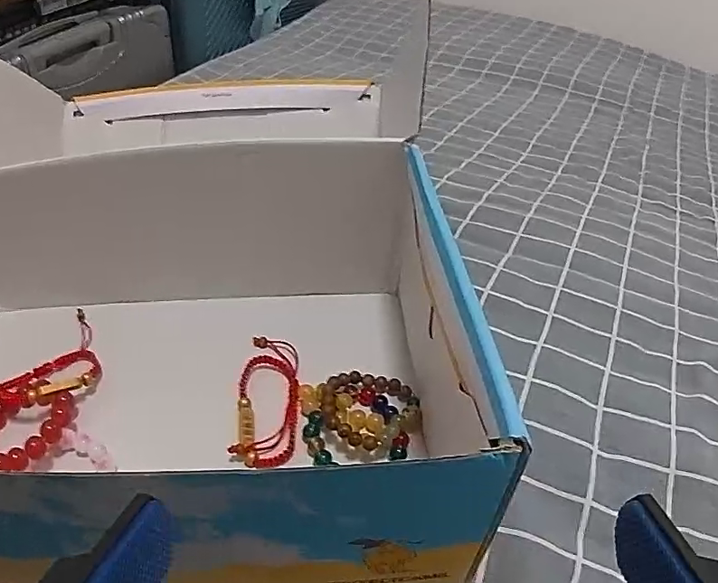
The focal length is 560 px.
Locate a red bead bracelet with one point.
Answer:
(20, 439)

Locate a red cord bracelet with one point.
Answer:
(51, 380)

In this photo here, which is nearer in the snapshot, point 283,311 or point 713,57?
point 283,311

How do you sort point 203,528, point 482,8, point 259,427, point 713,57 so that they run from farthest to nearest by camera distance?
point 482,8 → point 713,57 → point 259,427 → point 203,528

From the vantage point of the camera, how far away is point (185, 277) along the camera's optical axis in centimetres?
37.7

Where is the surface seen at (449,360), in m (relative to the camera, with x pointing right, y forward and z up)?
(0.039, 0.236, -0.029)

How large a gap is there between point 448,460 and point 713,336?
330 mm

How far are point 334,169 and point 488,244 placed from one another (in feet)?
0.594

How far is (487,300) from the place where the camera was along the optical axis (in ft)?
1.284

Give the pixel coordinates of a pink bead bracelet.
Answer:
(92, 448)

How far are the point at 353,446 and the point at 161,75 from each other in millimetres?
883

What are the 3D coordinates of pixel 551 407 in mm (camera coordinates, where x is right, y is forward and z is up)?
(113, 311, -67)

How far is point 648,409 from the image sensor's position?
31.1cm

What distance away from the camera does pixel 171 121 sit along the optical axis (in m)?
0.534

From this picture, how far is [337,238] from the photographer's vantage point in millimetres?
369

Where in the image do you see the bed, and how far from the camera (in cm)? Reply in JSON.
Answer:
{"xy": [703, 304], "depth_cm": 40.6}

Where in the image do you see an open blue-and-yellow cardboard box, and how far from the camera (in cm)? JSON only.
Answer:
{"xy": [205, 539], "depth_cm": 17.7}

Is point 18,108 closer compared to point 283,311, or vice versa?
point 283,311

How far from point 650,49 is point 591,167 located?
0.607m

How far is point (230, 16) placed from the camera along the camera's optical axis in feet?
3.260

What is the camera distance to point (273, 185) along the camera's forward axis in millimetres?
342

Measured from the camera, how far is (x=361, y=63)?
93.7cm
